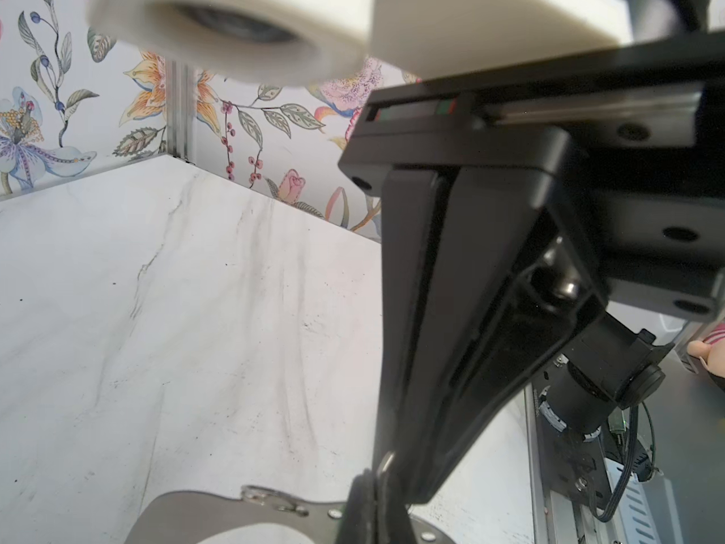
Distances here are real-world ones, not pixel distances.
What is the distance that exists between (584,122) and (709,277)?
48 mm

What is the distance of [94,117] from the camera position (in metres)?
0.635

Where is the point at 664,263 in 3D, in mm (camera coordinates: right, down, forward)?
(77, -2, 94)

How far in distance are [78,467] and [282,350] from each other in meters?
0.193

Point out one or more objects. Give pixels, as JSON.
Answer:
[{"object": "small wire ring", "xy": [384, 463]}]

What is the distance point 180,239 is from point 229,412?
0.286 metres

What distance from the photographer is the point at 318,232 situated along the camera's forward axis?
2.164 feet

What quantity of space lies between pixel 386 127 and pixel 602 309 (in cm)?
8.2

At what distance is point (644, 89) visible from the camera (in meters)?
0.072

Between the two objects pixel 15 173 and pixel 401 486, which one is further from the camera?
pixel 15 173

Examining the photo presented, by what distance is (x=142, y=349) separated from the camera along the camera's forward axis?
14.94 inches

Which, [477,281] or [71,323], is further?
[71,323]

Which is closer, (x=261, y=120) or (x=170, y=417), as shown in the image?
(x=170, y=417)

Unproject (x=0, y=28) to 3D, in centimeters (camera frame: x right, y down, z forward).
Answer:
(-43.9, -27.6, 48.5)

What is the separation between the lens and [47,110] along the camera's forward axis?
566mm

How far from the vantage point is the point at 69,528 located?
0.830 ft

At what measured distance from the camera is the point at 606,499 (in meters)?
0.360

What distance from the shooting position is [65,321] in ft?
1.264
